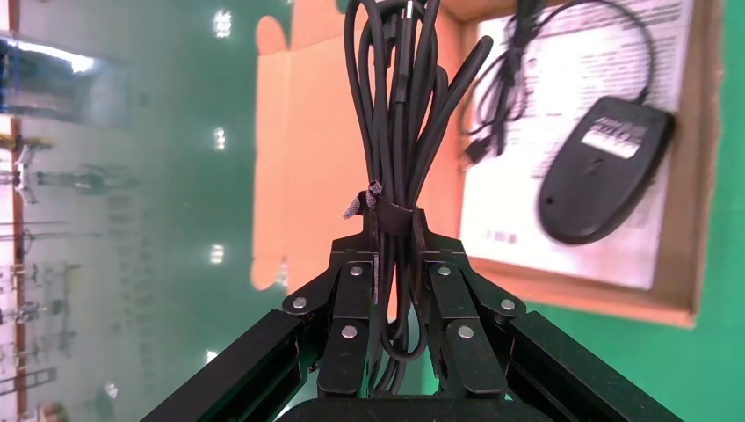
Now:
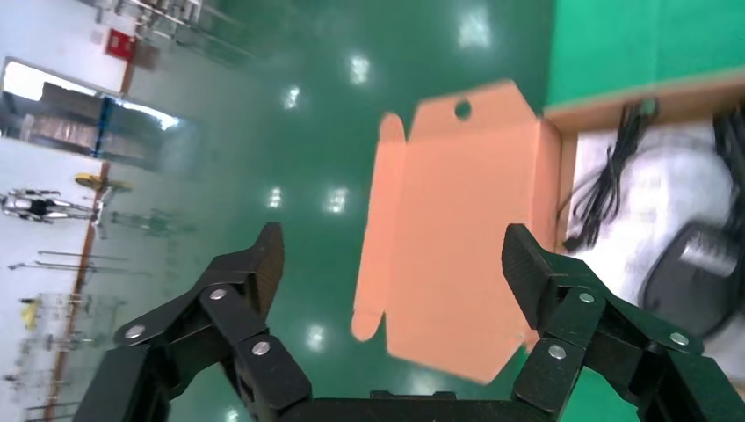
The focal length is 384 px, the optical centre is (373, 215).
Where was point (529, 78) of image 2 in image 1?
out of view
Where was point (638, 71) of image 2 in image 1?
out of view
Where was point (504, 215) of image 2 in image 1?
hidden
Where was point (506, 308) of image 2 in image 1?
hidden
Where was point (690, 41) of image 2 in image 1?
out of view
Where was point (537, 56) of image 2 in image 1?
out of view
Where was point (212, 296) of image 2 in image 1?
on the gripper
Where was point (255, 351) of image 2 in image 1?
on the gripper
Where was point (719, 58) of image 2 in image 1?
out of view
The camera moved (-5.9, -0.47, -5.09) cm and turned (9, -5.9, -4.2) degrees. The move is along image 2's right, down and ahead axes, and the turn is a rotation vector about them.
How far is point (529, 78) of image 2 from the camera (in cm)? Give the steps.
Same point in image 1: out of view, so can't triangulate
Depth by eye ≈ 43.3 cm
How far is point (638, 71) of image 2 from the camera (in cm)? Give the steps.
Same point in image 1: out of view, so can't triangulate
Depth by eye ≈ 35.3 cm
